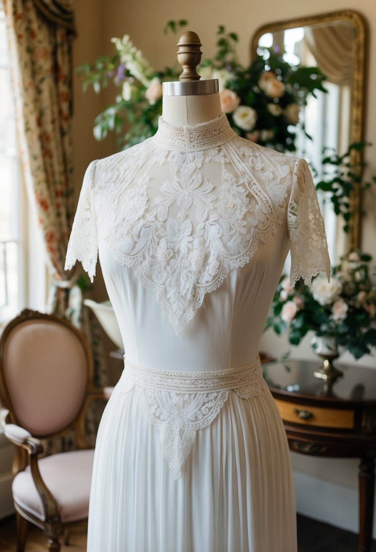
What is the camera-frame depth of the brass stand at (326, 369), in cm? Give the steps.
Edges: (313, 373), (342, 373)
Physical size across the view ~ 12.4 cm
Size in pixels = 342 - 313 = 29 px
Focal length ~ 590 px
Depth = focal length * physical size / size in pixels = 590 * 12.4 / 29 = 252.3 cm
